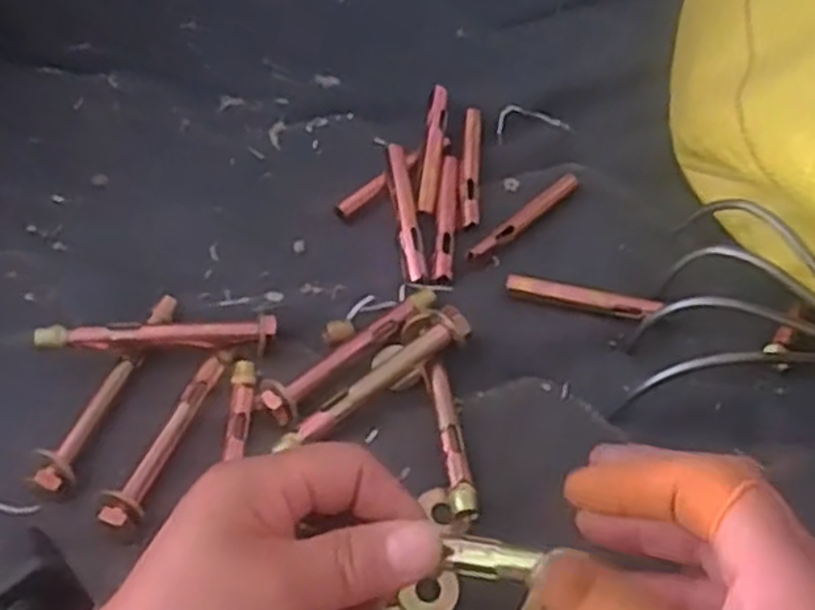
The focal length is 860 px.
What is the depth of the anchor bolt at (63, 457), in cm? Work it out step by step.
Opposite edges: (167, 294), (46, 494)
Real size ≈ 10.7 cm
Apparent size = √((167 - 46)² + (494 - 294)²) = 234 px
Depth = focal length × real size / apparent size = 860 × 10.7 / 234 = 39.3 cm
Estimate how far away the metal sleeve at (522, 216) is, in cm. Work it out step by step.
Opposite edges: (472, 259), (576, 176)
Real size ≈ 7.2 cm
Apparent size = √((576 - 472)² + (259 - 176)²) = 133 px
Depth = focal length × real size / apparent size = 860 × 7.2 / 133 = 46.6 cm
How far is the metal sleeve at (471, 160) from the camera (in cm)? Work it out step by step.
Opposite edges: (471, 107), (469, 227)
Real size ≈ 6.8 cm
Apparent size = √((471 - 469)² + (227 - 107)²) = 120 px
Depth = focal length × real size / apparent size = 860 × 6.8 / 120 = 48.7 cm
